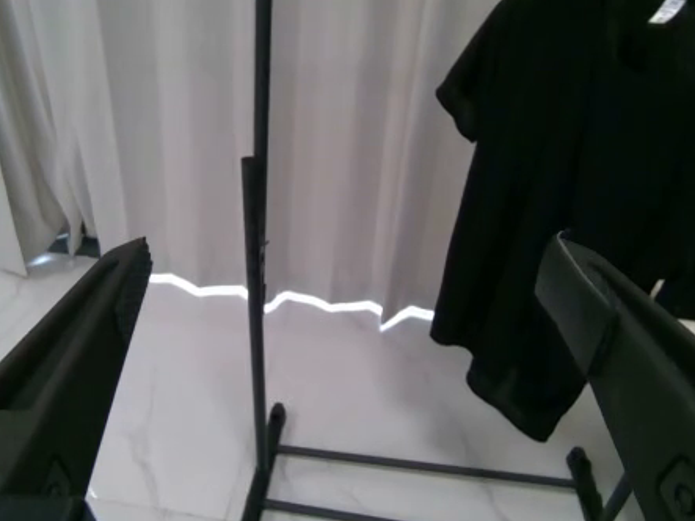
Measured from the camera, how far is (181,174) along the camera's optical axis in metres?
1.537

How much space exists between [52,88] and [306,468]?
126.7 centimetres

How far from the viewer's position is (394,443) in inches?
49.71

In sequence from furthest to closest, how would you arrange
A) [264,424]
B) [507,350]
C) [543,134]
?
[264,424], [507,350], [543,134]

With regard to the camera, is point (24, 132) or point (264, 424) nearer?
point (264, 424)

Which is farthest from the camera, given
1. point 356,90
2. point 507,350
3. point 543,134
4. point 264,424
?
point 356,90

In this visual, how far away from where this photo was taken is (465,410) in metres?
1.383

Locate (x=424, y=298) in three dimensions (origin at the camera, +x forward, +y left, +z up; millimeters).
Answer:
(1722, -251, -129)

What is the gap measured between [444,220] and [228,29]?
2.650ft

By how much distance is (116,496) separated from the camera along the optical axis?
103.8cm

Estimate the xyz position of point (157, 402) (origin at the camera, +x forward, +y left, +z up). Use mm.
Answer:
(1265, 487, -365)

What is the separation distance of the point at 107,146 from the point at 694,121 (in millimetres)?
1433

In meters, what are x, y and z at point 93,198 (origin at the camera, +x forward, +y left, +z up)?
(1.573, 0.815, 0.199)

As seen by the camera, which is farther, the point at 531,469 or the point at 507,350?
the point at 531,469

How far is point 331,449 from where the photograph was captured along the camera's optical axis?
1.222m

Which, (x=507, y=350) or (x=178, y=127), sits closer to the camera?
(x=507, y=350)

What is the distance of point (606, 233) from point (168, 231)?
4.492 feet

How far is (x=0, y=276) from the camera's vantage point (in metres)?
1.598

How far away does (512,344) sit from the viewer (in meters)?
0.867

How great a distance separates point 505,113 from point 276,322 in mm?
1005

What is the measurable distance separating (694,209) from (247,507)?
3.061 feet

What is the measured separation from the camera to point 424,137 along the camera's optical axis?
4.650 ft

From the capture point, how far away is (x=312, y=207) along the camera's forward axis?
1.587 meters
